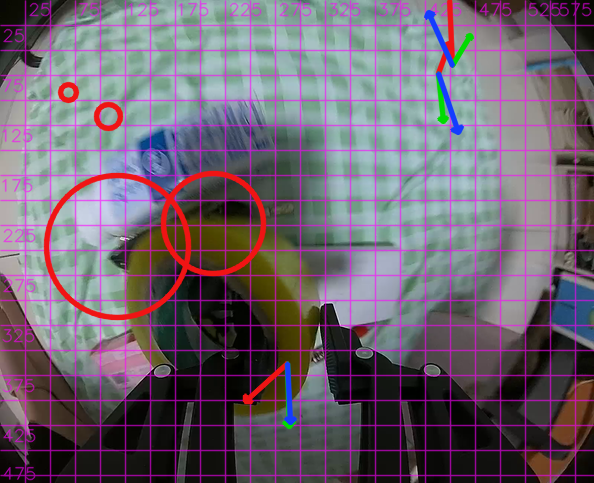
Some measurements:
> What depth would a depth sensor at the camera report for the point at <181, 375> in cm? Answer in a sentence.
The camera is separated from the point at <181, 375> by 6.4cm.
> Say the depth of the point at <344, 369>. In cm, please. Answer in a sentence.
The camera depth at the point at <344, 369> is 6.7cm.
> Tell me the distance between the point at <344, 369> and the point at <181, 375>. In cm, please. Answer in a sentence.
The actual distance between the point at <344, 369> and the point at <181, 375> is close to 5.5cm.
